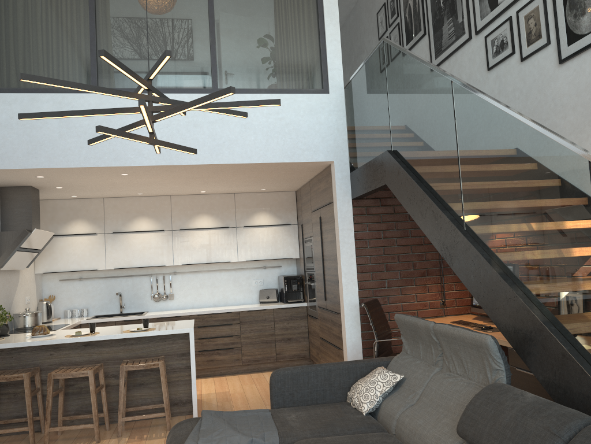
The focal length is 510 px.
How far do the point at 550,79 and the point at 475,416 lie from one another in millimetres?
2826

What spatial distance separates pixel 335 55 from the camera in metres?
5.30

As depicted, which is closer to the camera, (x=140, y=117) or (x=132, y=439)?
(x=132, y=439)

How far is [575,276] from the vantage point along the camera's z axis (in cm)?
222

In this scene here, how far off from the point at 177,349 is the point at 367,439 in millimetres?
2639

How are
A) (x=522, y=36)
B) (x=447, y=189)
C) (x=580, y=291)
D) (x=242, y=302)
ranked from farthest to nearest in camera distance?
(x=242, y=302)
(x=522, y=36)
(x=447, y=189)
(x=580, y=291)

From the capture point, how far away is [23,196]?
5520 millimetres

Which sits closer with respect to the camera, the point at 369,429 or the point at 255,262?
the point at 369,429

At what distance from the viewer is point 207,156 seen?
16.3 ft

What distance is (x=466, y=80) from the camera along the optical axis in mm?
5199

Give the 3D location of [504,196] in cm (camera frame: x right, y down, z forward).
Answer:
(110, -13, 270)

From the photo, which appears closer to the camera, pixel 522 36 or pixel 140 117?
pixel 522 36

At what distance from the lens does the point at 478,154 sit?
294cm

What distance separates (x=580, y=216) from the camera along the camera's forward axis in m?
2.17

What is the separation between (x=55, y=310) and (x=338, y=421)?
5023 mm

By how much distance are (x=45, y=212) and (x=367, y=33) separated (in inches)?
212

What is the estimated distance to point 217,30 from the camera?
5140 mm

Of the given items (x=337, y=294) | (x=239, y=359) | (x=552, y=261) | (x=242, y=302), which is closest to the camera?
(x=552, y=261)

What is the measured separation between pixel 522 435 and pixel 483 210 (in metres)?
1.26

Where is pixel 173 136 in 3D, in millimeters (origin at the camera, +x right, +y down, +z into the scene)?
(-1174, -819, 4921)

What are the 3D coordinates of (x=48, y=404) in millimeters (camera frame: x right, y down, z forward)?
(-2070, 1524, 4284)

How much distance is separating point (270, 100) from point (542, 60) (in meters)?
2.79

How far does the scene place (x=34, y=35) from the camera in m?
4.81
